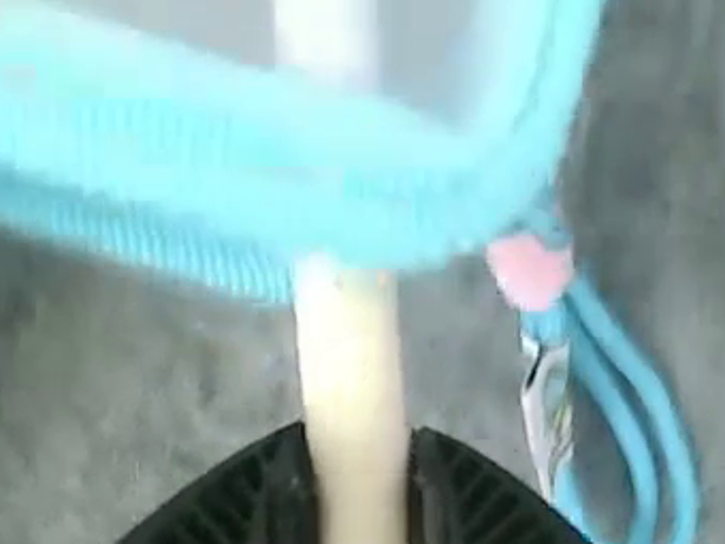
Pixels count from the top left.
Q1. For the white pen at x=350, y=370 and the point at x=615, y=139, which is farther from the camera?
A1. The point at x=615, y=139 is deeper.

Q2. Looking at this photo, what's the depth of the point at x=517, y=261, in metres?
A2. Somewhere near 0.199 metres.

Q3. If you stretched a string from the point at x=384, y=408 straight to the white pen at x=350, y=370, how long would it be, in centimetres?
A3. Estimated: 0.7 centimetres.

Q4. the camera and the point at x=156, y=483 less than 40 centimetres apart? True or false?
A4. true

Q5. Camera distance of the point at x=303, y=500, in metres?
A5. It's roughly 0.119 metres from the lens.

